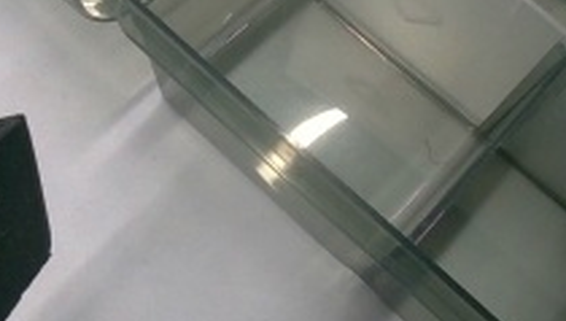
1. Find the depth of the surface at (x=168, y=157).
13.4cm
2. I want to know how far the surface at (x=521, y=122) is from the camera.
12.4cm
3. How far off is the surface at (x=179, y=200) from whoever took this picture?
13.0cm
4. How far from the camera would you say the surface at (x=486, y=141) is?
13.6cm
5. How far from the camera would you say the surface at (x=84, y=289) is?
12.2cm
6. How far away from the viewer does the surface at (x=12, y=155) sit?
8.0cm
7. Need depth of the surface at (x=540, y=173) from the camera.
13.1cm
